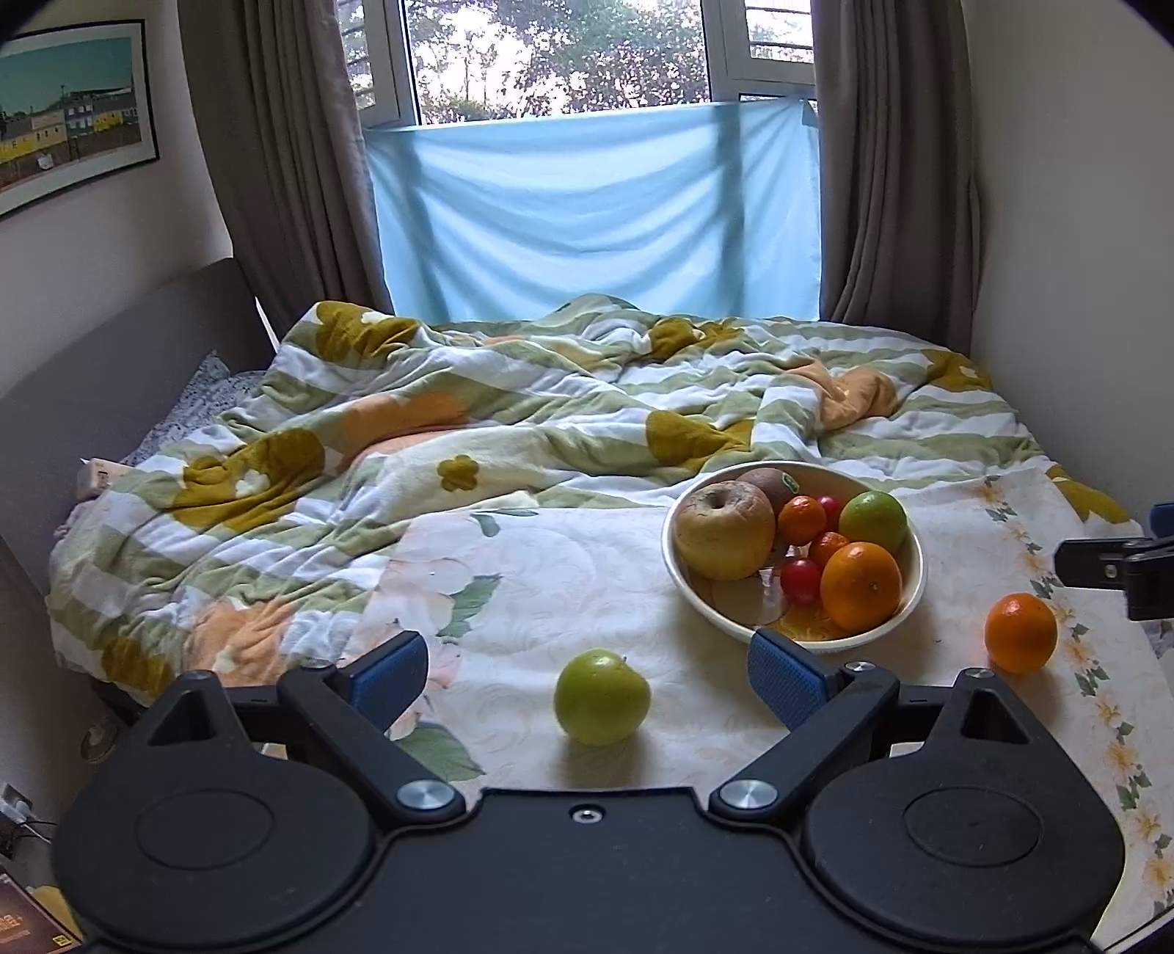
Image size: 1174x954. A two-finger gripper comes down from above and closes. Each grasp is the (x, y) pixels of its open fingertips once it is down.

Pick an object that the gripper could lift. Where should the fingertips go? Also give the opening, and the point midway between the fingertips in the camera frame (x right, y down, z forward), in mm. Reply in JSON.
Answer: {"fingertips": [[539, 721], [668, 699]], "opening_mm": 75, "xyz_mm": [10, 113, 298]}

